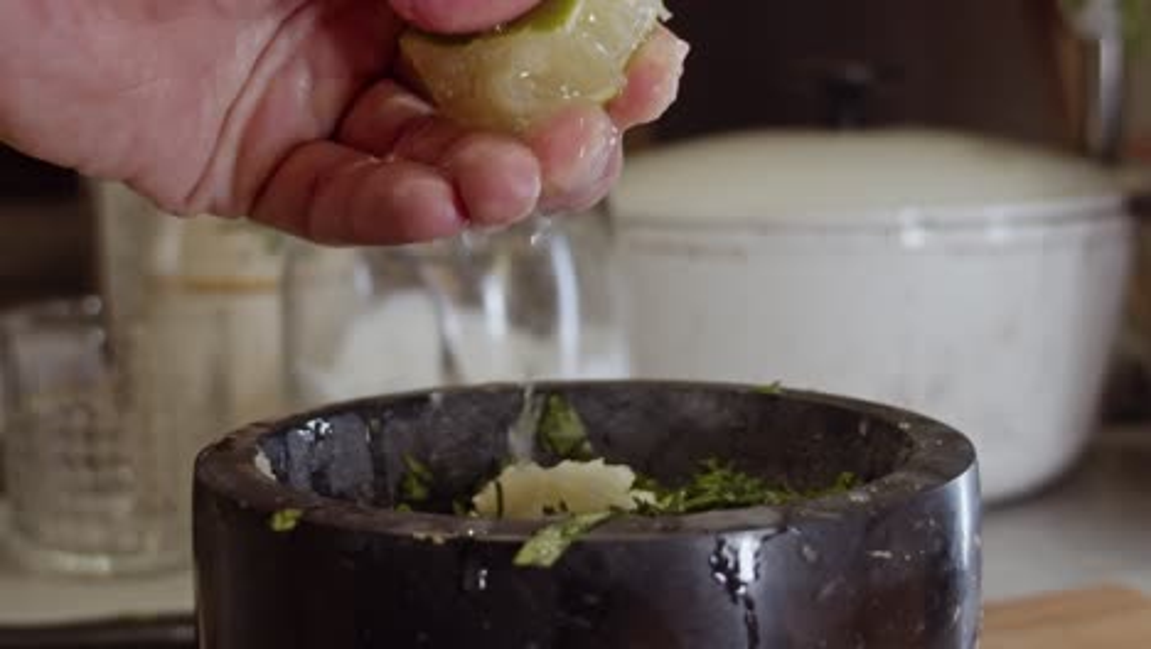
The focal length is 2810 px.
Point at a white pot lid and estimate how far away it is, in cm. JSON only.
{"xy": [857, 183], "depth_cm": 134.4}
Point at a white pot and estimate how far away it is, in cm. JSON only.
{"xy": [886, 279], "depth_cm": 132.1}
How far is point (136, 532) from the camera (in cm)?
135.4
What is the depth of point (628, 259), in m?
1.371
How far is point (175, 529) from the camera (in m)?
1.355
